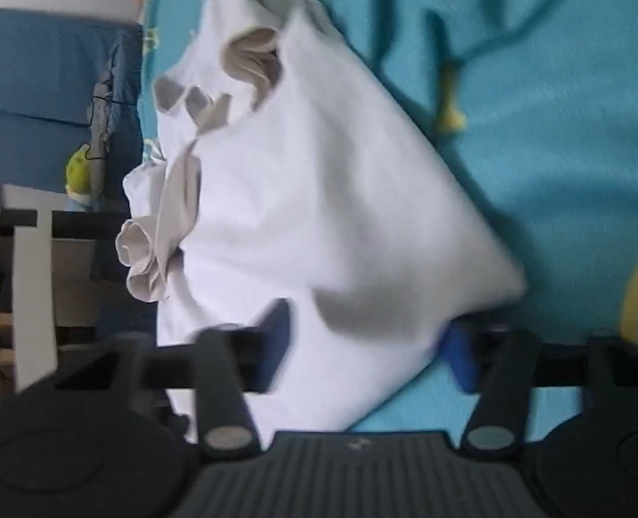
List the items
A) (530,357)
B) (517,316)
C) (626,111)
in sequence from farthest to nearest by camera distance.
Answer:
1. (517,316)
2. (626,111)
3. (530,357)

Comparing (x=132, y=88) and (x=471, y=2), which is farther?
(x=132, y=88)

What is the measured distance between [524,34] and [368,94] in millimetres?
69

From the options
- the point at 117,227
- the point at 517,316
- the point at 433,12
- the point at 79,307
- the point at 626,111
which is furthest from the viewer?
the point at 79,307

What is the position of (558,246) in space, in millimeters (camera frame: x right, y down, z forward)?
(79, -3, 133)

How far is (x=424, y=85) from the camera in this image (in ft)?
0.55

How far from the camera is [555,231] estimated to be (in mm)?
134

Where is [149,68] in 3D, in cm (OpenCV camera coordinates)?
(-28.9, -30.5, 66.0)

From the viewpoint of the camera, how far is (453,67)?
0.541 ft

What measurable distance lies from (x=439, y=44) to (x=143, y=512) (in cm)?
17.9

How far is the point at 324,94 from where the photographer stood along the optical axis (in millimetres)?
191

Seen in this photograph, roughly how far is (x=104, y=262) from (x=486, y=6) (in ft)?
4.70

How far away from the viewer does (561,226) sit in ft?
0.43

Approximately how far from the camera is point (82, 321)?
146.6cm

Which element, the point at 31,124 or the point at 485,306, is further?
the point at 31,124

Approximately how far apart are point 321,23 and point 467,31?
88mm

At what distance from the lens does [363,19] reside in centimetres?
18.9

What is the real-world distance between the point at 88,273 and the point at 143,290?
54.21 inches

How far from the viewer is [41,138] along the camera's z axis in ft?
4.25

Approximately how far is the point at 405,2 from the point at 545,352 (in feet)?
0.55

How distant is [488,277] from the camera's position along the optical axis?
0.13 meters

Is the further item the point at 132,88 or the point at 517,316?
the point at 132,88

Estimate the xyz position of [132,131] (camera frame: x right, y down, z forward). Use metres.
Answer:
(-0.487, -0.314, 1.053)
